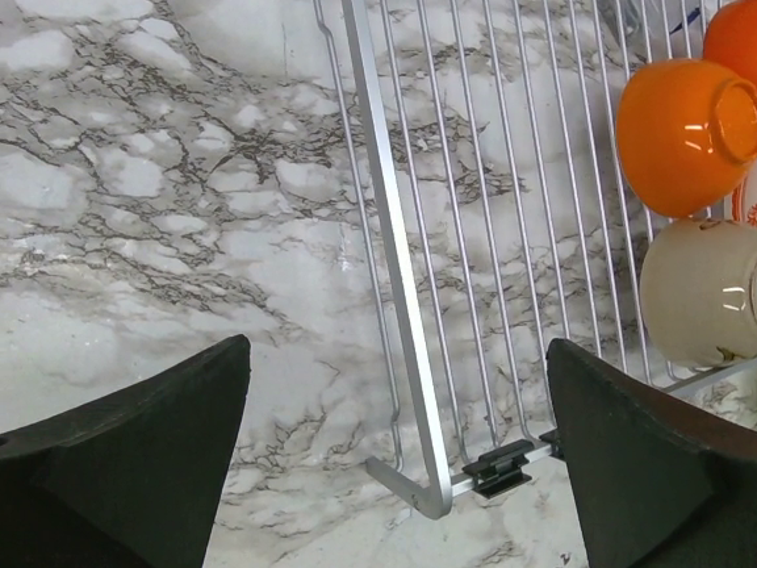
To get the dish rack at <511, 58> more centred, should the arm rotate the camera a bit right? yes
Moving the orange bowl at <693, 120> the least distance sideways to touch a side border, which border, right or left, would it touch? right
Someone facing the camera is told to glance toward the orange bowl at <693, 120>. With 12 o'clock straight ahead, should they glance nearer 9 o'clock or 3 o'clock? 9 o'clock
